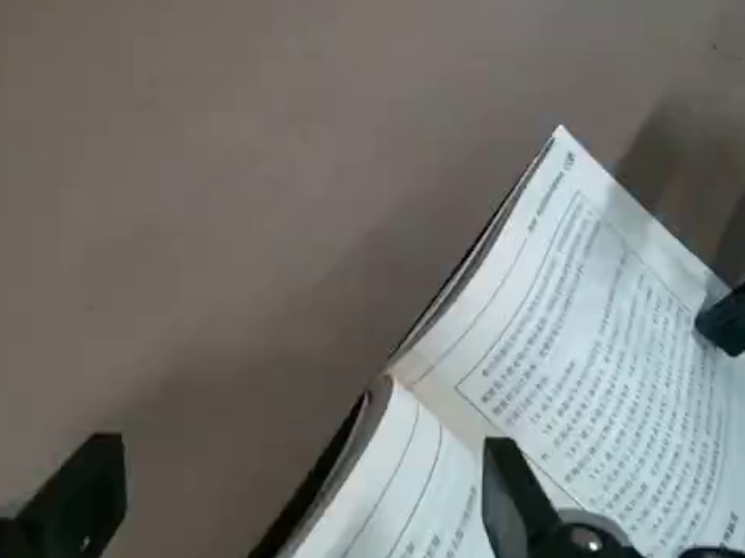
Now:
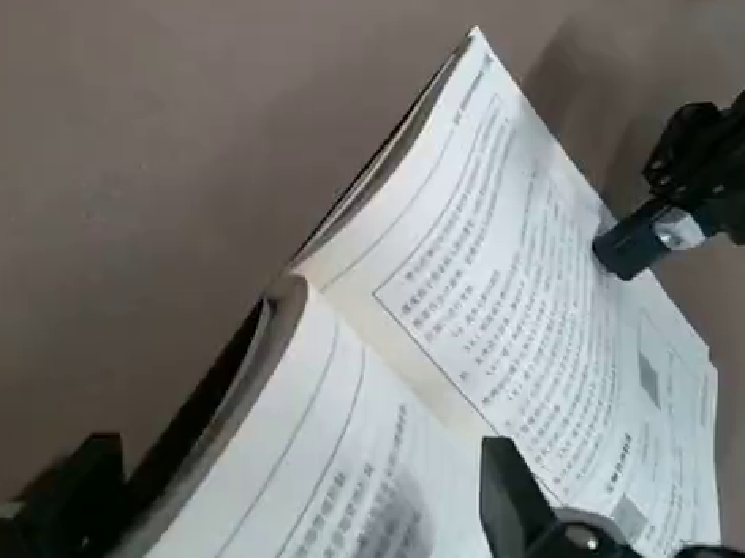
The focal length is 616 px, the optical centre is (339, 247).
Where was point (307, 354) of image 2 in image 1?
[384, 449]
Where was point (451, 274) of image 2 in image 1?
[525, 367]
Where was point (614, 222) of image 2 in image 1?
[721, 296]
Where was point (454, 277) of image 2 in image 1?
[529, 370]
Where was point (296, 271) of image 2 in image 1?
[386, 372]
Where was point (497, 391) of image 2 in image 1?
[578, 470]
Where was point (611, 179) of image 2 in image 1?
[722, 248]
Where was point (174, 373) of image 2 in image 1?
[295, 457]
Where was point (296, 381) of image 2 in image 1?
[374, 471]
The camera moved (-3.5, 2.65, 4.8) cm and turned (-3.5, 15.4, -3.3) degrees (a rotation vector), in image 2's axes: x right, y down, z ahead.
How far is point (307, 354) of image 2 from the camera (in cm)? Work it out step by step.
Same point in image 1: (384, 449)
Lens distortion: small
With the camera's turn undone = (384, 449) rotated by (3.5, -15.4, 3.3) degrees = (207, 409)
Shift in x = 207 - 307 = -100 px
Pixels from centre = 207 - 339 = -132 px
Depth = (focal length · move right - pixels from centre · move ahead) / shift = (616 · (-3.5) - (-132) · 4.8) / (-100) = (-2156 - (-633.6)) / (-100) = -1522.4 / (-100) = 15.2 cm
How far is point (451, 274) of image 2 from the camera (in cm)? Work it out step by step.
Same point in image 1: (525, 367)
Lens distortion: small
With the camera's turn undone = (525, 367) rotated by (3.5, -15.4, 3.3) degrees = (347, 329)
Shift in x = 347 - 451 = -104 px
Pixels from centre = 347 - 339 = 8 px
Depth = (focal length · move right - pixels from centre · move ahead) / shift = (616 · (-3.5) - 8 · 4.8) / (-104) = (-2156 - 38.4) / (-104) = -2194.4 / (-104) = 21.1 cm
